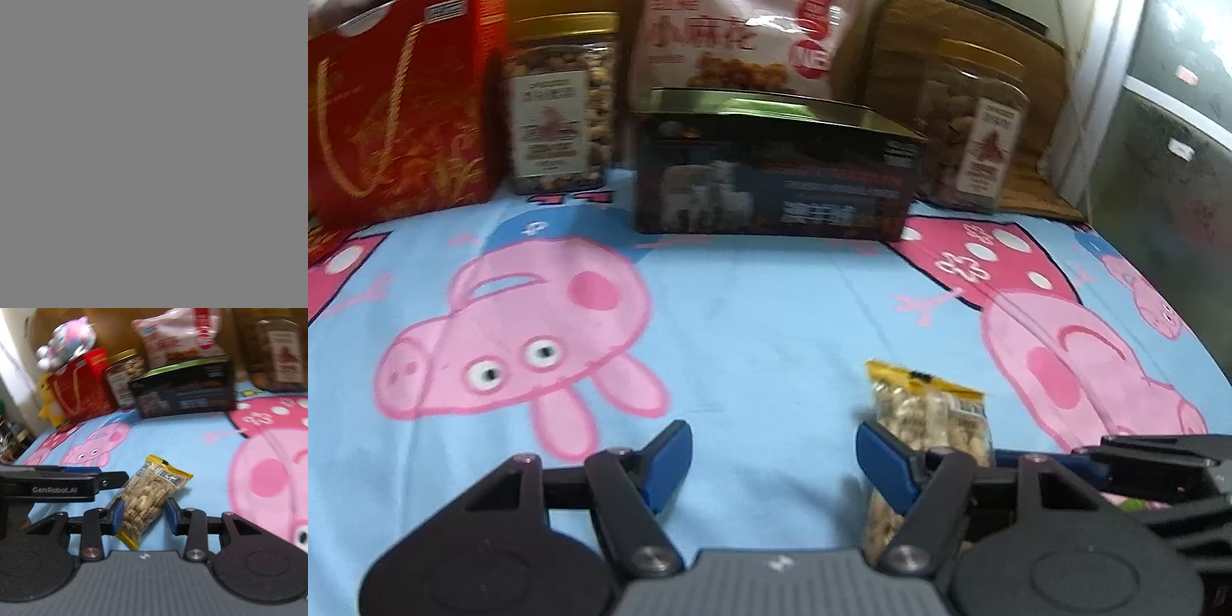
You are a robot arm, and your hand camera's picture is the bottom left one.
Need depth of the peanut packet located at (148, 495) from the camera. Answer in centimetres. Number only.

14.1

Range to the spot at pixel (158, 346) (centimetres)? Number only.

37.4

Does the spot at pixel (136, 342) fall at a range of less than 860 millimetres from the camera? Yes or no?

Yes.

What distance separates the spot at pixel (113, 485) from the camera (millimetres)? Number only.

159

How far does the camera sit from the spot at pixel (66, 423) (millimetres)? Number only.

614

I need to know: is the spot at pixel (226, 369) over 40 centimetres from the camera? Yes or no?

No.

